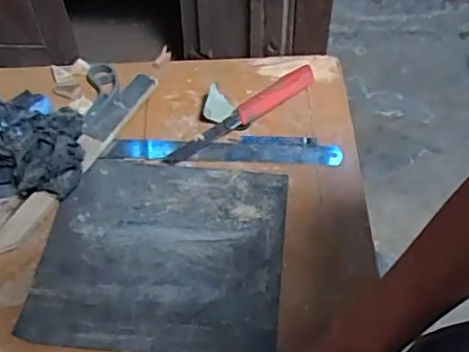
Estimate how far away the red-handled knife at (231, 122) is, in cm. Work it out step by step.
Edge pixels: (164, 162), (313, 71)
Physical size parallel to the image plane ≈ 20.7 cm
Apparent size = √((313 - 164)² + (162 - 71)²) = 175 px
Focal length ≈ 580 px
Distance = focal length · physical size / apparent size = 580 · 20.7 / 175 = 68.6 cm
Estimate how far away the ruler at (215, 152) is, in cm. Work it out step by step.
Edge pixels: (110, 146), (343, 152)
Physical size parallel to the image plane ≈ 27.0 cm
Apparent size = √((343 - 110)² + (152 - 146)²) = 233 px
Distance = focal length · physical size / apparent size = 580 · 27.0 / 233 = 67.2 cm
